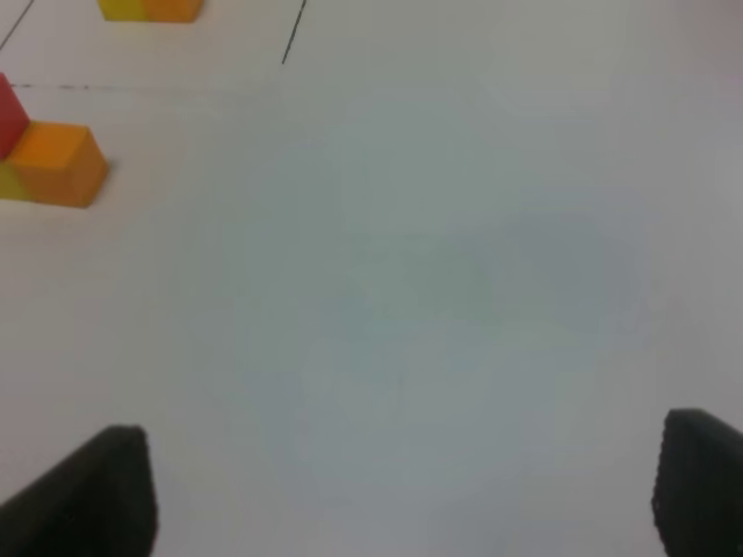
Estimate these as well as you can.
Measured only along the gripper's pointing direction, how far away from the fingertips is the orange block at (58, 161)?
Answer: 0.361 meters or so.
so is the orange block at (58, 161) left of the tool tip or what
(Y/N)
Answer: Y.
